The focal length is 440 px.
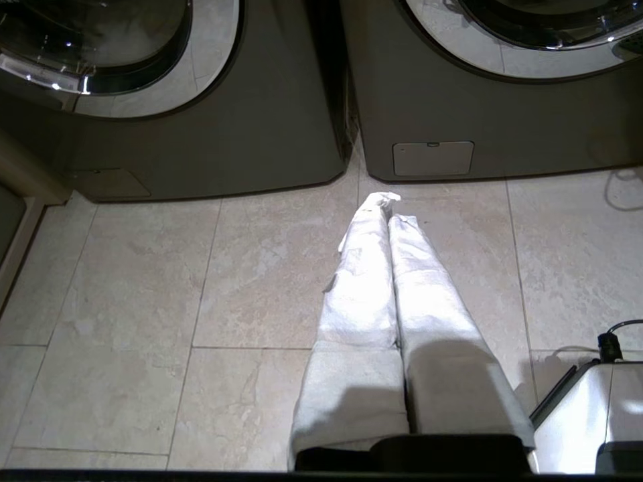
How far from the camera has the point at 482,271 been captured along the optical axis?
35.04 inches

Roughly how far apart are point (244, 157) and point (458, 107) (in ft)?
1.480

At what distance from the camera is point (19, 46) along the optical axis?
0.726 m

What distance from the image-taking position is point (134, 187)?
1051 millimetres

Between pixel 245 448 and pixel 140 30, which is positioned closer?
pixel 140 30

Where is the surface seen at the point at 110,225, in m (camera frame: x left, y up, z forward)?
(0.532, 0.040, 1.132)

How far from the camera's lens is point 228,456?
2.711ft

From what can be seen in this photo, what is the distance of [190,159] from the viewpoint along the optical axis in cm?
95.1

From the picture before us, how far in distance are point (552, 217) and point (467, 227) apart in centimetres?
18.1

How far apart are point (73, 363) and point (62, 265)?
261mm

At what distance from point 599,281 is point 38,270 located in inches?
50.54

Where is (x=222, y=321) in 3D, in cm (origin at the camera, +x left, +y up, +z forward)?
(21.5, -17.5, 95.3)

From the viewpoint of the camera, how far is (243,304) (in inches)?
37.85

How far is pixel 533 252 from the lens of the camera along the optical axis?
88.6 cm

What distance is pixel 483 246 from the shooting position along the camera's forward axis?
0.915m

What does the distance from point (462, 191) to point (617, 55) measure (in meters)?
0.394

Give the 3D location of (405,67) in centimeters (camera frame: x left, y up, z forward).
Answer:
(-14.0, 28.9, 72.3)

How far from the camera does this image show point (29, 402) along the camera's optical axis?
0.958 m

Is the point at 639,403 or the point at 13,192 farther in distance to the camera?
the point at 13,192

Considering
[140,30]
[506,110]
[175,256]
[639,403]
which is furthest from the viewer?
[175,256]

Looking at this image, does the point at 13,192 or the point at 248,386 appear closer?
the point at 248,386

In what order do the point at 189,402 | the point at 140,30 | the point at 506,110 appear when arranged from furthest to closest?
the point at 189,402 > the point at 506,110 > the point at 140,30

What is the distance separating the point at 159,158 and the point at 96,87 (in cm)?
19.7
